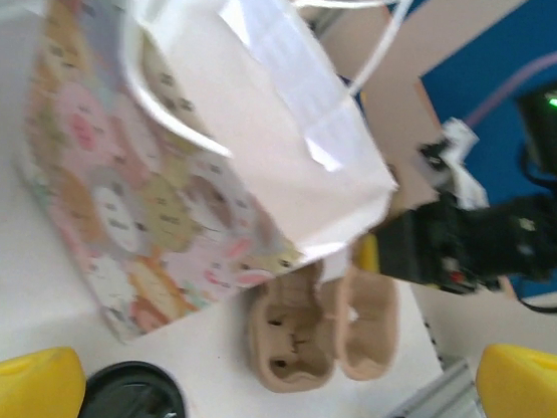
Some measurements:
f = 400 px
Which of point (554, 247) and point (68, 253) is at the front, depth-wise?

point (554, 247)

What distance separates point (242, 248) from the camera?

20.9 cm

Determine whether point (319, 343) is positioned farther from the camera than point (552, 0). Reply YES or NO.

NO

